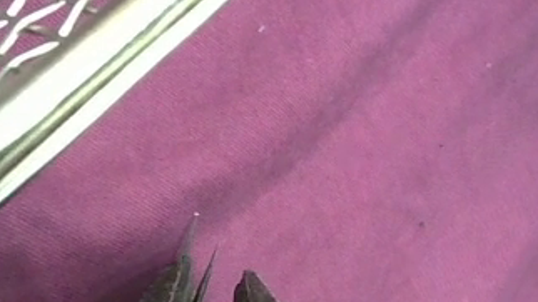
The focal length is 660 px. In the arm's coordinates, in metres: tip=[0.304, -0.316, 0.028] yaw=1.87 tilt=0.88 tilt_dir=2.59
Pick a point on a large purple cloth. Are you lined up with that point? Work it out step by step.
Large purple cloth: pixel (466, 114)
Where the gripper would land, going straight down: (184, 271)
Gap right in the picture ~ 0.123 m
Gap up in the picture ~ 0.021 m
Picture right, in the arm's axes = (cos(yaw), sin(yaw)) = (cos(1.87), sin(1.87)) = (-0.295, 0.956)
Picture up, in the arm's axes = (-sin(yaw), cos(yaw)) = (-0.956, -0.295)
Move = gap right * picture right + gap up * picture up = 0.123 * (-0.295, 0.956) + 0.021 * (-0.956, -0.295) = (-0.056, 0.111) m
New position = tip + move = (0.304, -0.316) + (-0.056, 0.111) = (0.248, -0.205) m
Distance to move = sqrt((-0.056)**2 + 0.111**2) = 0.124 m
Lined up (within 0.02 m)? 0.124 >= 0.02, so no
